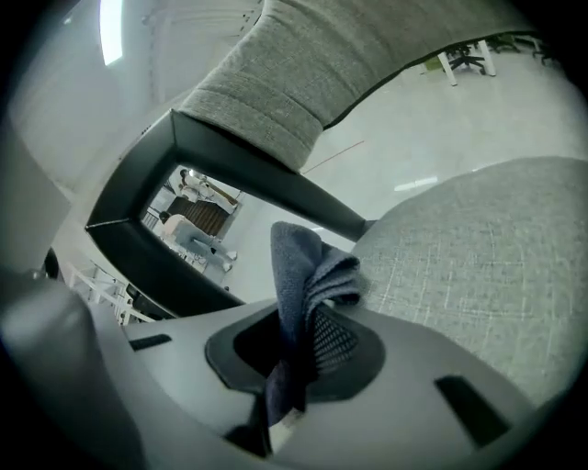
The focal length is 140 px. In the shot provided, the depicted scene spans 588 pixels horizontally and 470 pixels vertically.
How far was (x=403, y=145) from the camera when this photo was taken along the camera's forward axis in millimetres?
726

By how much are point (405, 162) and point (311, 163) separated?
129.4 centimetres

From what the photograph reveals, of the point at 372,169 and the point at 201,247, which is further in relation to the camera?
the point at 201,247

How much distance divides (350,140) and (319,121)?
5.334ft

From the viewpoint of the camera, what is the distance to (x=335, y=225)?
150mm

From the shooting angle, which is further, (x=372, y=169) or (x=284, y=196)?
(x=372, y=169)

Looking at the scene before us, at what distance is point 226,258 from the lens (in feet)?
5.956

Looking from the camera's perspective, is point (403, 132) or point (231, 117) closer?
point (231, 117)

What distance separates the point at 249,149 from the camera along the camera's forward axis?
0.297ft

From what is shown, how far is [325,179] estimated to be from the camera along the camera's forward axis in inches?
49.66

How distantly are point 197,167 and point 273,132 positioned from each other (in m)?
0.061

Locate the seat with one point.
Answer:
[478,248]

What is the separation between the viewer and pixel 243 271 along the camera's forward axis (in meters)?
1.507

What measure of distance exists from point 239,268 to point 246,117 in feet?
5.947

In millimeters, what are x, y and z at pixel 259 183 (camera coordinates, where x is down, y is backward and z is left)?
(-36, -101, 30)

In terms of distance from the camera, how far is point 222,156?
83 mm

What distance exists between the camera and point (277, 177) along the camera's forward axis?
107 millimetres

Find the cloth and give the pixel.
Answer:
(308, 275)

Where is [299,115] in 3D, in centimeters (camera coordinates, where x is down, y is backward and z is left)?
(-9.4, -9.4, 0.0)
